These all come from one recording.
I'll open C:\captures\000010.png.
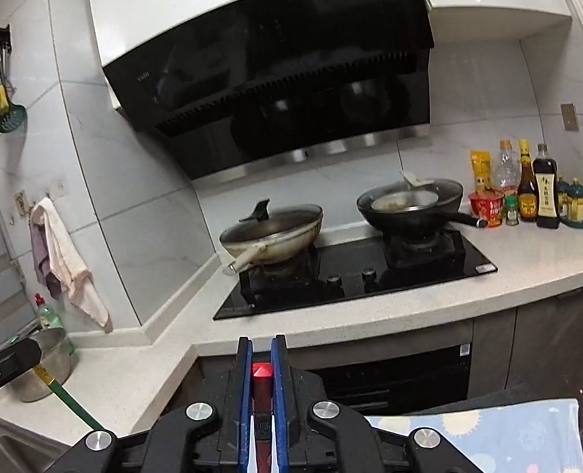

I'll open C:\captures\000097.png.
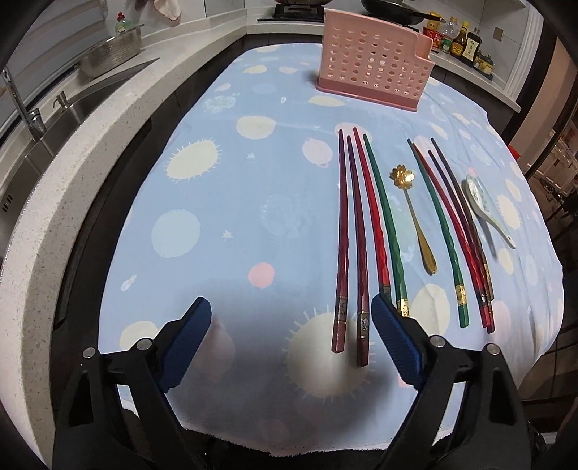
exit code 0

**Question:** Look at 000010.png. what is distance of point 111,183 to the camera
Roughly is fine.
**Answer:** 31 inches.

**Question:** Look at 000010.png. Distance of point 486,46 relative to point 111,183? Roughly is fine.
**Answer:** 54 inches.

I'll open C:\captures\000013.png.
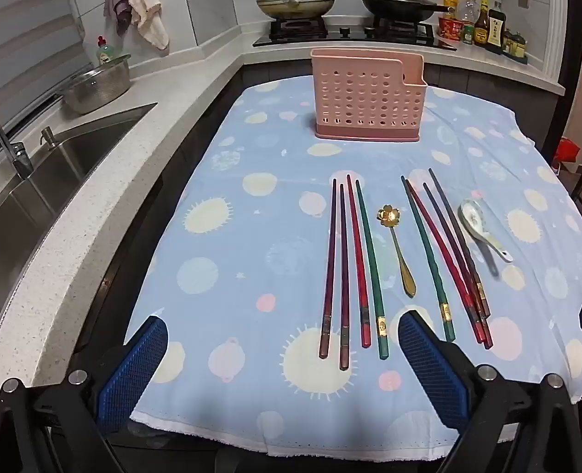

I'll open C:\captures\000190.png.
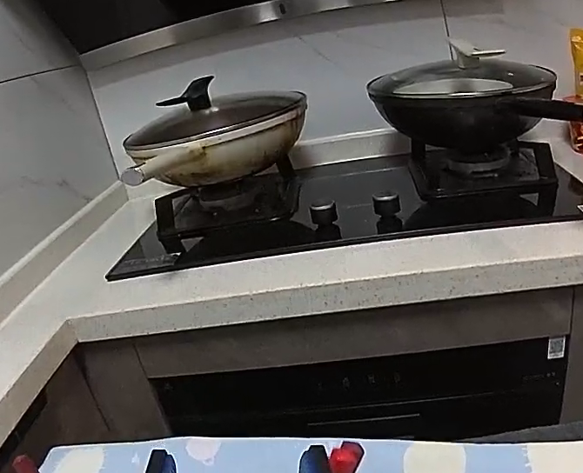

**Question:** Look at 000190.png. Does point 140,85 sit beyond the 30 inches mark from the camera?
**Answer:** Yes.

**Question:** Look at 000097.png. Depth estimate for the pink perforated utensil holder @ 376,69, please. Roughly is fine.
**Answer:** 10 inches.

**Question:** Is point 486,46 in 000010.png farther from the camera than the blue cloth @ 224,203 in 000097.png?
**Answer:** Yes.

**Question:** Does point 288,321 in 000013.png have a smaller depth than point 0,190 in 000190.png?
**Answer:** Yes.

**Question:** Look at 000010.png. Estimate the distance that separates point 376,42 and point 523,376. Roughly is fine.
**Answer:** 38 inches.

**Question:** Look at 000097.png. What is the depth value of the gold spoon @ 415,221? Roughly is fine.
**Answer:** 7 inches.

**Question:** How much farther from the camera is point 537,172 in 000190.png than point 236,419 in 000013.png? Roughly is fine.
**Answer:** 24 inches.

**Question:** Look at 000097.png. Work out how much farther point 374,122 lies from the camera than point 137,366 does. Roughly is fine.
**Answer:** 8 inches.

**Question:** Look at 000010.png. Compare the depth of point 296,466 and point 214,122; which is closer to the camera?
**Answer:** Point 296,466.

